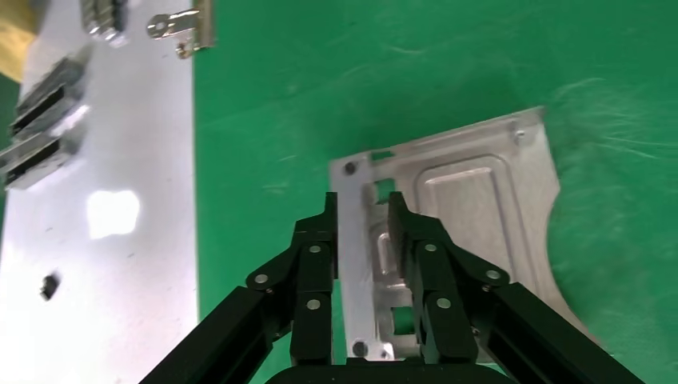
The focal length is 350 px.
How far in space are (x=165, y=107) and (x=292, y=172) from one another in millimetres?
306

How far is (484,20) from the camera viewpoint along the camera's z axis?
0.204m

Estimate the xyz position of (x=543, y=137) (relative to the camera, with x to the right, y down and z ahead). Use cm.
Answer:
(10.5, -3.1, 17.9)

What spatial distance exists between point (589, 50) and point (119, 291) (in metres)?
0.499

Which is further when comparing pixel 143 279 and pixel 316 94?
pixel 143 279

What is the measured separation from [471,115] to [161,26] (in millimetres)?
268

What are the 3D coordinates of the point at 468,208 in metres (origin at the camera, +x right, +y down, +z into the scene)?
(0.069, 0.007, 0.186)

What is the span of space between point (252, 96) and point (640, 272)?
0.249m

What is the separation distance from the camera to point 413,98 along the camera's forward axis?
0.694 feet

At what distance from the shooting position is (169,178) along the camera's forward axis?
41.9 centimetres

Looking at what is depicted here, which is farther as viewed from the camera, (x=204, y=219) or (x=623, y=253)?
(x=204, y=219)

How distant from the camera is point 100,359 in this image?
16.00 inches

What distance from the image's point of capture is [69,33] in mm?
563

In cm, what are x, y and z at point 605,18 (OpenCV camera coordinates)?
(13.9, -9.4, 18.1)

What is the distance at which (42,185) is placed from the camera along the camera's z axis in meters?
0.510

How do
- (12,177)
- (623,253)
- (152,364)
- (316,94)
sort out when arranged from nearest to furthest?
(623,253)
(316,94)
(152,364)
(12,177)

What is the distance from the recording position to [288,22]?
10.23 inches

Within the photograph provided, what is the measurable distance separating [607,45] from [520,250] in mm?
116

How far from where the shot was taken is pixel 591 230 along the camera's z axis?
0.165 metres

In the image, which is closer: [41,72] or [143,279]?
[143,279]

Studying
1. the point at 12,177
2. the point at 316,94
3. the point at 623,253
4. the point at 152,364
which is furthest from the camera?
the point at 12,177

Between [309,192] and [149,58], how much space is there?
0.401 m

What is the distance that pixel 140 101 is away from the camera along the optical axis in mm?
466
